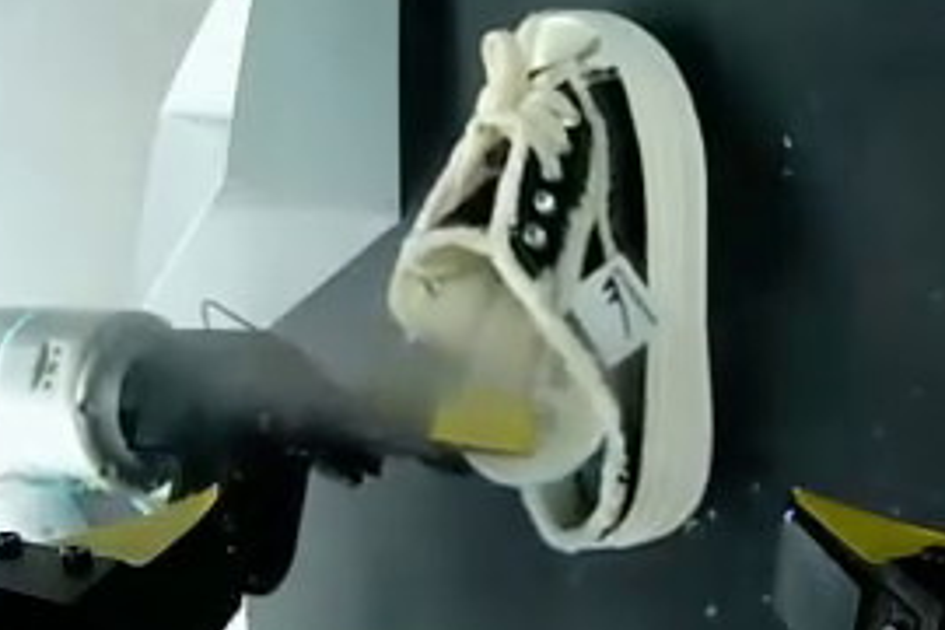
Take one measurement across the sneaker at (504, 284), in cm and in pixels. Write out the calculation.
True size ~ 14.0 cm
Endpoints: (389, 288), (704, 279)
Size in the image = sqrt((704 - 389)**2 + (288 - 279)**2) = 315 px
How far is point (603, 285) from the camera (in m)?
0.293
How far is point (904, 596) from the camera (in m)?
0.066
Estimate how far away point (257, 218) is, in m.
0.534
